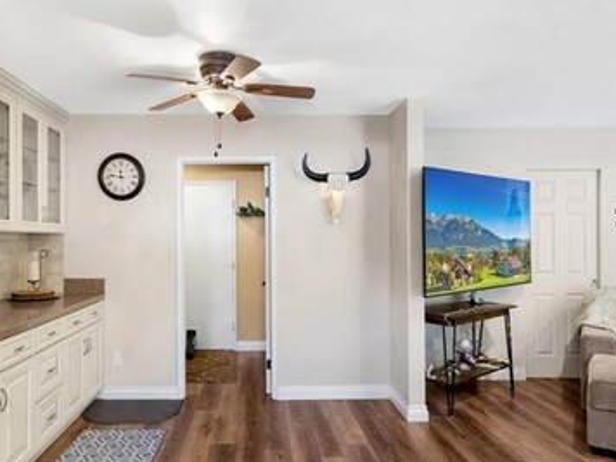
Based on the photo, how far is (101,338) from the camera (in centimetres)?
345

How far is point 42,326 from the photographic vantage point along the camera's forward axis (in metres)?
2.42

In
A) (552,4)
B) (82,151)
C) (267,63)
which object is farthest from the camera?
(82,151)

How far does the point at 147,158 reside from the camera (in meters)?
3.65

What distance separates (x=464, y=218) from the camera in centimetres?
373

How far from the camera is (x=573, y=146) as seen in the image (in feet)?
15.4

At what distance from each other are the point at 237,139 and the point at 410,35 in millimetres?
1753

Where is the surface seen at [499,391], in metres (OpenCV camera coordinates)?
(1.71, 1.50, 4.15)

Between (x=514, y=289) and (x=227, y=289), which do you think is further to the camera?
(x=227, y=289)

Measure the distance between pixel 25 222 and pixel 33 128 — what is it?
745 mm

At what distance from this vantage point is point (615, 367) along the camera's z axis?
3.14m

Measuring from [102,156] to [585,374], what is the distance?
429 centimetres

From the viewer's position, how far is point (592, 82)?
342cm

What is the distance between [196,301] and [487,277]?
3.39m

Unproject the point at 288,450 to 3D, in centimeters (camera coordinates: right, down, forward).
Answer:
(-15, 148, 280)

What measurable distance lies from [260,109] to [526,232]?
2.74 meters

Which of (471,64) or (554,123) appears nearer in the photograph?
(471,64)

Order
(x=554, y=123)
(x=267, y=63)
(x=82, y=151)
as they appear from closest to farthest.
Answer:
(x=267, y=63)
(x=82, y=151)
(x=554, y=123)

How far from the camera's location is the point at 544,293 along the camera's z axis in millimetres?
4614

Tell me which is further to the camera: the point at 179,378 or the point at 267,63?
the point at 179,378

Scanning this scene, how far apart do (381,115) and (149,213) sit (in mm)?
2211

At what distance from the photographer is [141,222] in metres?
3.62

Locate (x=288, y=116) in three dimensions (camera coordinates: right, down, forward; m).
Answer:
(-0.21, -0.99, 3.85)
